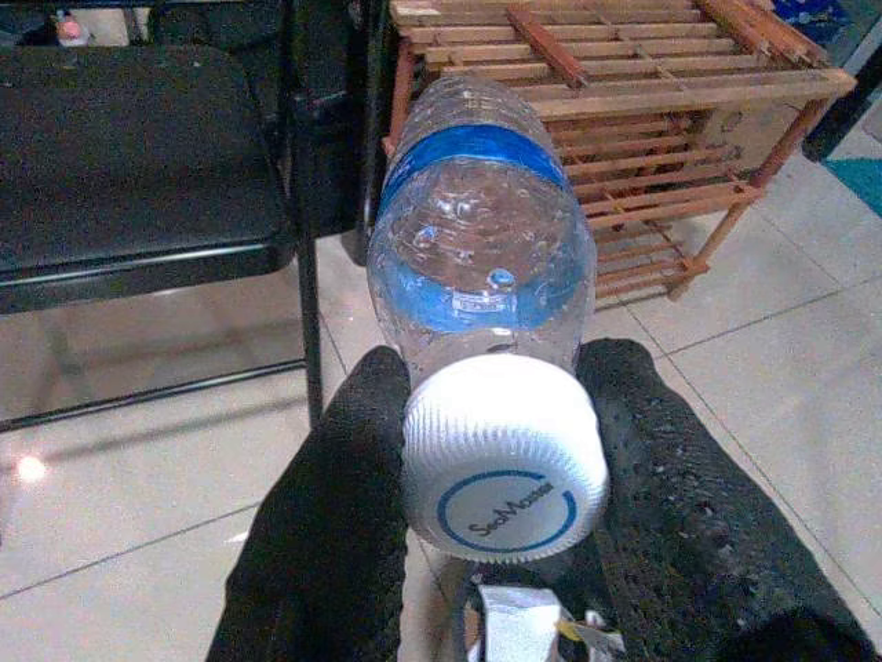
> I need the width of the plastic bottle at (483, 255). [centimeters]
To fit around the plastic bottle at (483, 255), the fingers should spread 3.9 centimeters.
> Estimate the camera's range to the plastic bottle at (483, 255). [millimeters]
Measured from the camera, the plastic bottle at (483, 255) is 95 millimeters away.
